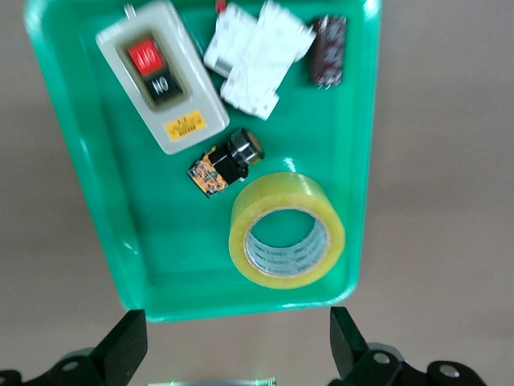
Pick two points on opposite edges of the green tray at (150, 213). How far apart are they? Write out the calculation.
Physical span ≈ 26.4 cm
Edges: (73, 160), (369, 160)
Span in the image = 369 − 73 = 296 px
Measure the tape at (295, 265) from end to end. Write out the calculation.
Physical span ≈ 11.9 cm
Edges: (253, 182), (310, 283)
Span in the image = √((310 − 253)² + (283 − 182)²) = 116 px
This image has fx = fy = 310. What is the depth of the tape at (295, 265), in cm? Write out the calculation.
Distance from the camera = focal length × physical span / span in the image = 310 × 11.9 / 116 = 31.8 cm
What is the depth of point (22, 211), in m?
0.319
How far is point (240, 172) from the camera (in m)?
0.285
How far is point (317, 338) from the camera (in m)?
0.431
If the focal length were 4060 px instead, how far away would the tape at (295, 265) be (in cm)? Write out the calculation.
Distance from the camera = focal length × physical span / span in the image = 4060 × 11.9 / 116 = 416.5 cm
